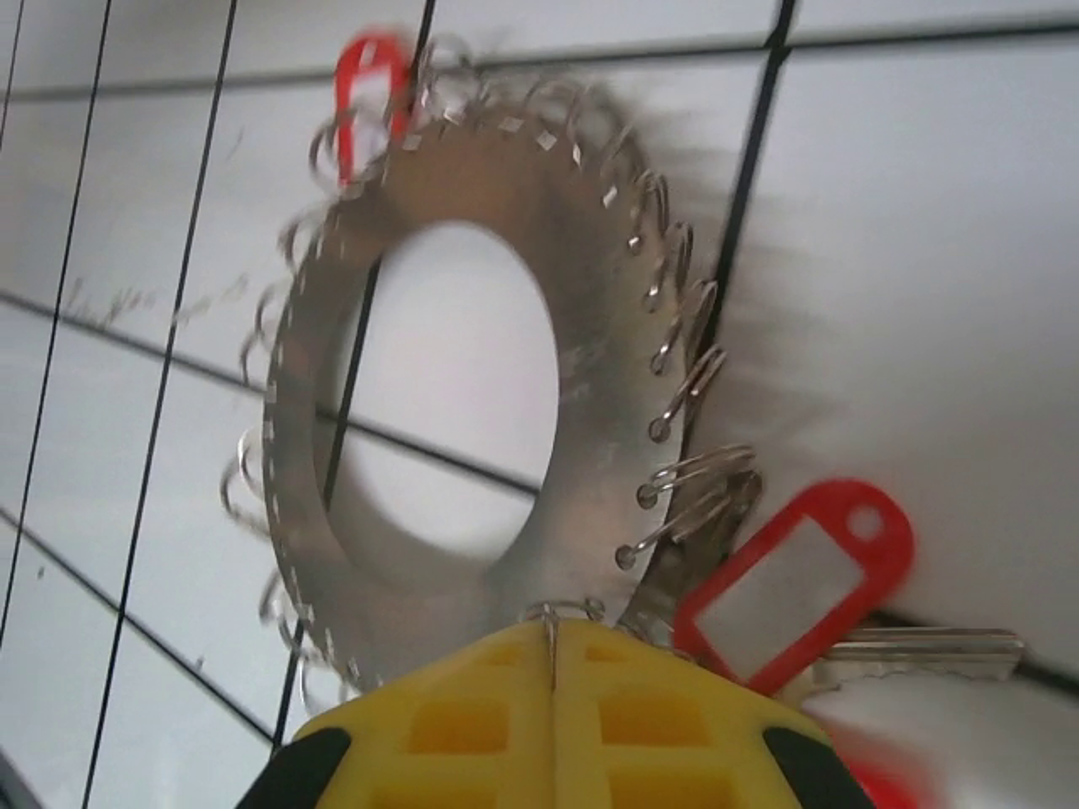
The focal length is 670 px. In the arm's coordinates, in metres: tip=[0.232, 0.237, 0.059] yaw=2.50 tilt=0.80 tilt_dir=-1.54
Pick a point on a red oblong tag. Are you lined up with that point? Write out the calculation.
Red oblong tag: at (793, 582)
Spot straight below the gripper: (668, 613)
Gap right in the image: about 0.022 m
Gap up in the image: about 0.006 m
Image right, in the arm's axes = (cos(yaw), sin(yaw)) = (cos(2.50), sin(2.50)) = (-0.801, 0.598)
Image up, in the arm's axes = (-sin(yaw), cos(yaw)) = (-0.598, -0.801)
Move = gap right * image right + gap up * image up = 0.022 * (-0.801, 0.598) + 0.006 * (-0.598, -0.801) = (-0.021, 0.008) m
New position = tip + move = (0.232, 0.237) + (-0.021, 0.008) = (0.211, 0.245) m
Distance to move = sqrt((-0.021)^2 + 0.008^2) = 0.022 m
Lined up (within 0.02 m)? 0.022 >= 0.02, so no
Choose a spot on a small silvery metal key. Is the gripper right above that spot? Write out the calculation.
Small silvery metal key: at (928, 648)
Spot straight below the gripper: (668, 613)
Gap right in the image: about 0.042 m
Gap up in the image: about -0.003 m
Image right, in the arm's axes = (cos(yaw), sin(yaw)) = (cos(2.50), sin(2.50)) = (-0.801, 0.598)
Image up, in the arm's axes = (-sin(yaw), cos(yaw)) = (-0.598, -0.801)
Move = gap right * image right + gap up * image up = 0.042 * (-0.801, 0.598) + (-0.003) * (-0.598, -0.801) = (-0.032, 0.028) m
New position = tip + move = (0.232, 0.237) + (-0.032, 0.028) = (0.200, 0.265) m
Distance to move = sqrt((-0.032)^2 + 0.028^2) = 0.043 m
Lined up (within 0.02 m)? 0.043 >= 0.02, so no
